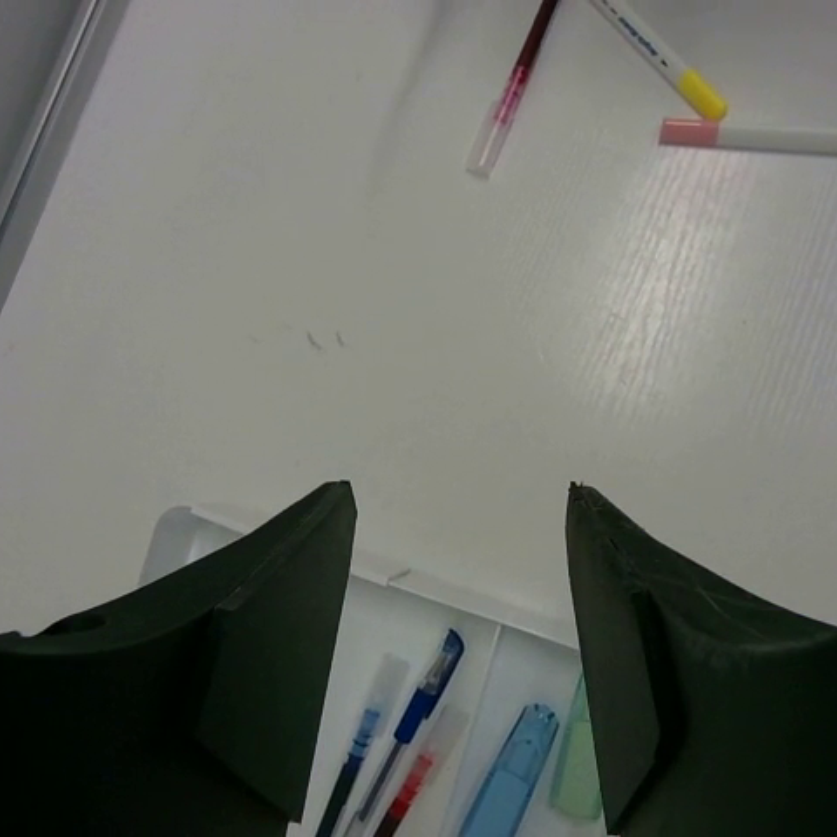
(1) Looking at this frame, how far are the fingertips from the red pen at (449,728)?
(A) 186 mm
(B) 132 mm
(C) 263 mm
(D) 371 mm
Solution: C
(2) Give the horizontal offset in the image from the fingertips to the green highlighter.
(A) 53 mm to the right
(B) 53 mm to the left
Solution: A
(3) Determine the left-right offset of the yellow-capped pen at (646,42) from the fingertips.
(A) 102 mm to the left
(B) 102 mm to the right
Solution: B
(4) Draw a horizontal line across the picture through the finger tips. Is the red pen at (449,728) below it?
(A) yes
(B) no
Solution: A
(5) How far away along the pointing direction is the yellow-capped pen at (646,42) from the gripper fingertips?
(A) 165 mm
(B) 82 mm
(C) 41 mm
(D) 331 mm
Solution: D
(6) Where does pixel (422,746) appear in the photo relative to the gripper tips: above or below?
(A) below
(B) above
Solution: A
